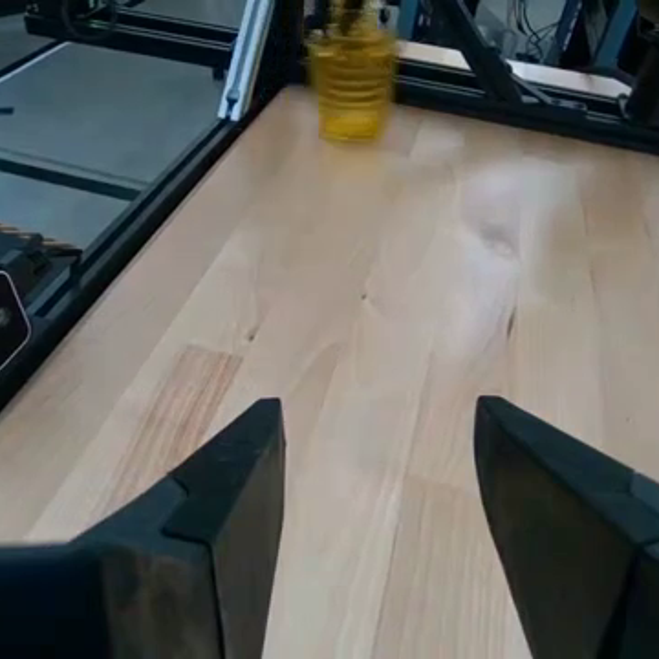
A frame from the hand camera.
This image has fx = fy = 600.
The yellow vase has a depth from the camera of 46.6 cm.
In tool coordinates, the vertical delta from the gripper's pointing axis to the yellow vase is 9.4 cm up.
